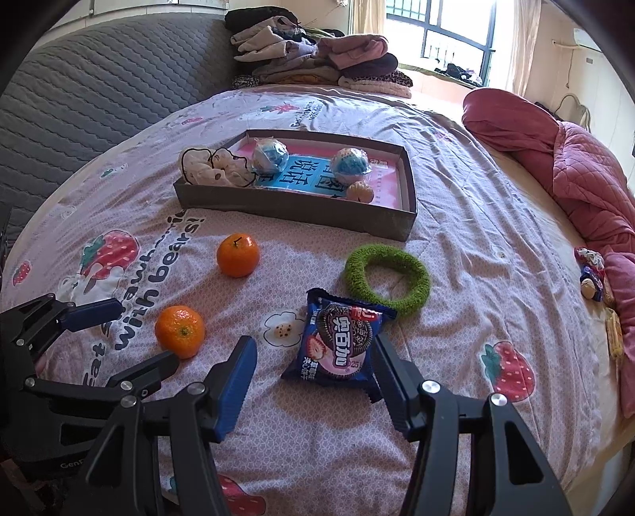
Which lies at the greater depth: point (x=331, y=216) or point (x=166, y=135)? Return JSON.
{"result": "point (x=166, y=135)"}
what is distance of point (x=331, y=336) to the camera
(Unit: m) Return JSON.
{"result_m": 0.159}
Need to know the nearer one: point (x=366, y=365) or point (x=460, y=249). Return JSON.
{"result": "point (x=366, y=365)"}
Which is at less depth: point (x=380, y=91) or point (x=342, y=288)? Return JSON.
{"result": "point (x=342, y=288)"}
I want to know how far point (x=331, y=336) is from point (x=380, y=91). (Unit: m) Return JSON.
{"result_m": 1.270}
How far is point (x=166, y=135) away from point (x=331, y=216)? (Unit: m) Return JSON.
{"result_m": 0.574}
